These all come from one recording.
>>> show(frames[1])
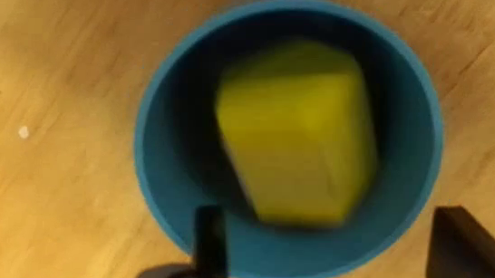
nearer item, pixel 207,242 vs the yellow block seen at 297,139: pixel 207,242
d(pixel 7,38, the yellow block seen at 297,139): 13.5 centimetres
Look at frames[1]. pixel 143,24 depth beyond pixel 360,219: 5.5 centimetres
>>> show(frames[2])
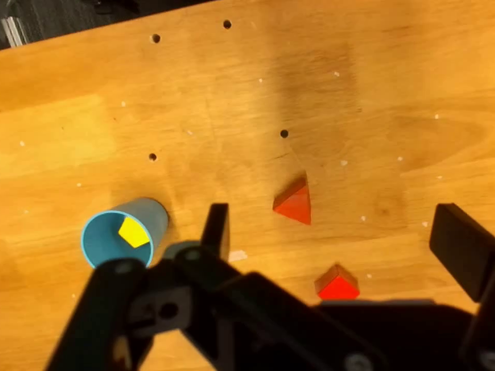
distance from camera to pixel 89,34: 45.1 centimetres
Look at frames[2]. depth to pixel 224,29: 42.9 centimetres
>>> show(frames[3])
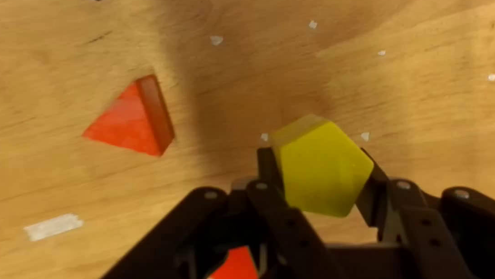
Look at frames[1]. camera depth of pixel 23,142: 27.2 centimetres
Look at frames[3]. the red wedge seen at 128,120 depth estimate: 20.4 centimetres
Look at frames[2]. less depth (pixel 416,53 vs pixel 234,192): pixel 416,53
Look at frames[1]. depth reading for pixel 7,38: 25.9 centimetres
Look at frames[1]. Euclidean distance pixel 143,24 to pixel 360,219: 11.4 centimetres
